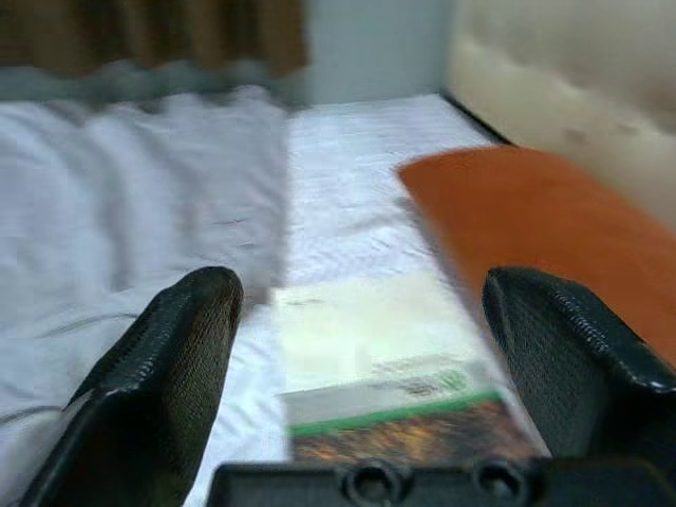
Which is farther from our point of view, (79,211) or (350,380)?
(79,211)

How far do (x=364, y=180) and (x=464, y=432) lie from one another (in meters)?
0.473

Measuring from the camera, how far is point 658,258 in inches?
14.97

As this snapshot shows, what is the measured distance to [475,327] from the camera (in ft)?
1.524

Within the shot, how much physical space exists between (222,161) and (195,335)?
0.744 meters

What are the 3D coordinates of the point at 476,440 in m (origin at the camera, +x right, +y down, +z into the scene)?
(0.121, 0.163, 0.365)

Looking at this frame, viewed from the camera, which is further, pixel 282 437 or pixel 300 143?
pixel 300 143

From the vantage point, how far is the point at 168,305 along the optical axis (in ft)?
0.249

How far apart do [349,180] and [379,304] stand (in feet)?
1.022

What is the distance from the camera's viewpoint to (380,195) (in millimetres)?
701

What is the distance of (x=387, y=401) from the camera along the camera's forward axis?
39.7 cm

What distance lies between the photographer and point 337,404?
396 mm

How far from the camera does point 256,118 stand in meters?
0.905

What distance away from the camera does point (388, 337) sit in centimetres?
45.9

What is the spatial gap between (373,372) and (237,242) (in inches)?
10.26

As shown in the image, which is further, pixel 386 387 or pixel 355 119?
pixel 355 119

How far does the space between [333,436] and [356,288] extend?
0.193 meters

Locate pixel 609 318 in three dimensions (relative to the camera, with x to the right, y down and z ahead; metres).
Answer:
(0.045, 0.011, 0.070)

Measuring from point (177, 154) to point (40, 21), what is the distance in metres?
0.362

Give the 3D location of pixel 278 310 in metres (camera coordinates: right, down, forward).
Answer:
(-0.068, 0.067, 0.495)

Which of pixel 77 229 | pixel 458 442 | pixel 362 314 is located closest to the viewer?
pixel 458 442

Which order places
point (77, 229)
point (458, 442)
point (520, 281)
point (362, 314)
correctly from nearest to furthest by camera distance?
point (520, 281), point (458, 442), point (362, 314), point (77, 229)

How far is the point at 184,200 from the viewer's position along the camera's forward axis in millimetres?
658
